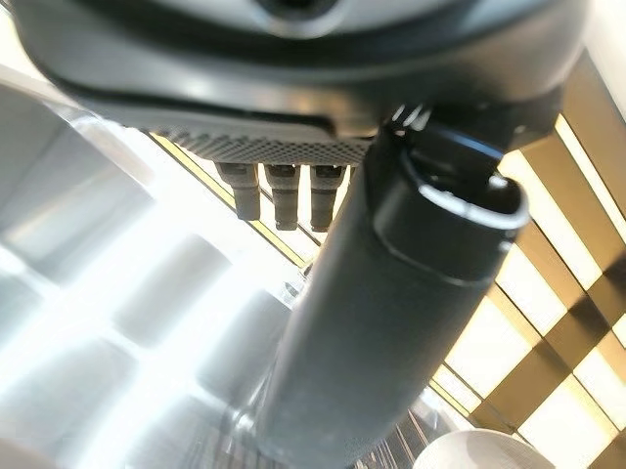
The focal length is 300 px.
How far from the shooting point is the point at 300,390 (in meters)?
0.077

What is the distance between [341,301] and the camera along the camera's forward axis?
0.063 m

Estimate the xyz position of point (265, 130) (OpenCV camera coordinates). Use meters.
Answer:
(-0.013, -0.024, 0.060)

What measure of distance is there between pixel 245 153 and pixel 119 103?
29 mm

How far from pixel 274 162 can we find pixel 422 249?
0.049m

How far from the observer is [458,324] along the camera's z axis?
0.062 m

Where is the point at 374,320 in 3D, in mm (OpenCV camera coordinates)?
(10, 15, 61)

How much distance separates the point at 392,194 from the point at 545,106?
3.1 centimetres

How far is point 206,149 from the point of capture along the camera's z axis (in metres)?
0.072

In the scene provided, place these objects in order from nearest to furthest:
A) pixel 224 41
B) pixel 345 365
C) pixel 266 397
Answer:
pixel 224 41
pixel 345 365
pixel 266 397

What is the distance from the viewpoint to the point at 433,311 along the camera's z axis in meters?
0.058

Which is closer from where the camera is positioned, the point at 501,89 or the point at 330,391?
the point at 501,89

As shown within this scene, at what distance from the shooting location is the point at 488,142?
51 mm

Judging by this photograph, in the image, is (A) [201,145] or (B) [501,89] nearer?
(B) [501,89]

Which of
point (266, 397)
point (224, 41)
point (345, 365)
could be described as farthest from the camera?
point (266, 397)

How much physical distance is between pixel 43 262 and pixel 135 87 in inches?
19.25

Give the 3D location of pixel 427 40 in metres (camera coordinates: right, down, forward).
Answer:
(0.014, -0.029, 0.041)

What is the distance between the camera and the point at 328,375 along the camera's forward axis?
0.232ft

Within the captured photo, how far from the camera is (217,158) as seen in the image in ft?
0.262

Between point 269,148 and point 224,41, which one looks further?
point 269,148

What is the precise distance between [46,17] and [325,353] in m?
0.073

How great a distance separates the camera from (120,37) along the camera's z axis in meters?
0.041

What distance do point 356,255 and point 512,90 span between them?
38 mm
